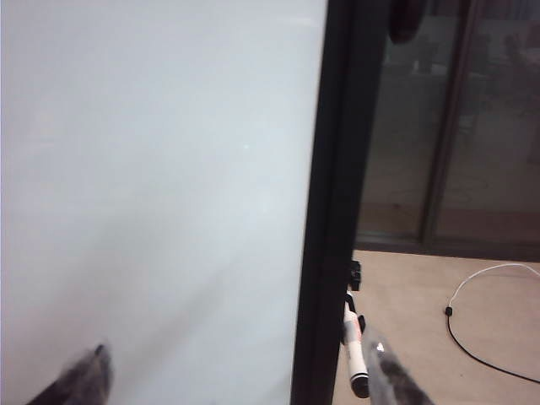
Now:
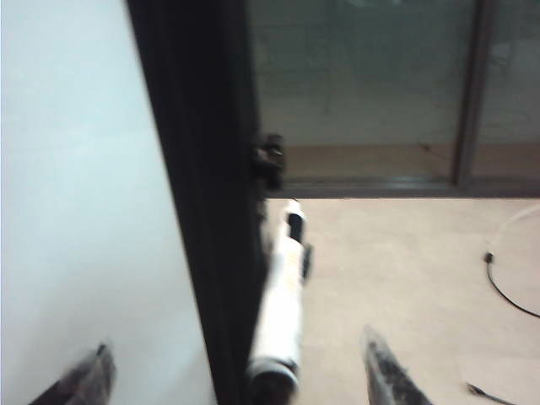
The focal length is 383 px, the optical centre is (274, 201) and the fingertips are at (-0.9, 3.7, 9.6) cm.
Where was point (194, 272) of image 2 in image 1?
[298, 328]
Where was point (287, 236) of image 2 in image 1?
[349, 310]
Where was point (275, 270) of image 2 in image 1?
[349, 331]
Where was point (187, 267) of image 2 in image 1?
[295, 325]
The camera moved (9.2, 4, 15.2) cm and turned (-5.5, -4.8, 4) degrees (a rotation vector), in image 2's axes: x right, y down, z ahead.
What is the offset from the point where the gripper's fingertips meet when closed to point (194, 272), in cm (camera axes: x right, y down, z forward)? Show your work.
In image 1: (298, 328)
Lens distortion: small
Corrected for the turn = (298, 328) rotated by (5.5, 4.8, -4) degrees = (337, 286)
Disparity in x = 337 − 194 = 143 px
Pixels from centre = 337 − 274 = 63 px
Depth = (focal length × move right − pixels from centre × move ahead) / disparity = (383 × 9.2 − 63 × 15.2) / 143 = (3523.6 − 957.6) / 143 = 2566 / 143 = 17.9 cm
Right of the camera = (x − centre x) × depth / focal length = (194 − 274) × 17.9 / 383 = -3.7 cm
Down from the camera = (y − centre y) × depth / focal length = (272 − 201) × 17.9 / 383 = 3.3 cm
From the fingertips = (right, down, depth) − fingertips = (-3.7, 3.3, 17.9) − (-0.9, 3.7, 9.6) = (-2.8, -0.4, 8.3) cm
Between the fingers? no
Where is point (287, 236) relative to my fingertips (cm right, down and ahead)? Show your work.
In image 1: (349, 310)
Lens distortion: small
Corrected for the turn = (349, 310) rotated by (5.5, 4.8, -4) degrees = (387, 266)
Disparity in x = 387 − 287 = 100 px
Pixels from centre = 387 − 274 = 113 px
Depth = (focal length × move right − pixels from centre × move ahead) / disparity = (383 × 9.2 − 113 × 15.2) / 100 = (3523.6 − 1717.6) / 100 = 1806 / 100 = 18.1 cm
Right of the camera = (x − centre x) × depth / focal length = (287 − 274) × 18.1 / 383 = 0.6 cm
Down from the camera = (y − centre y) × depth / focal length = (236 − 201) × 18.1 / 383 = 1.7 cm
From the fingertips = (right, down, depth) − fingertips = (0.6, 1.7, 18.1) − (-0.9, 3.7, 9.6) = (1.5, -2.0, 8.5) cm
Between the fingers? no
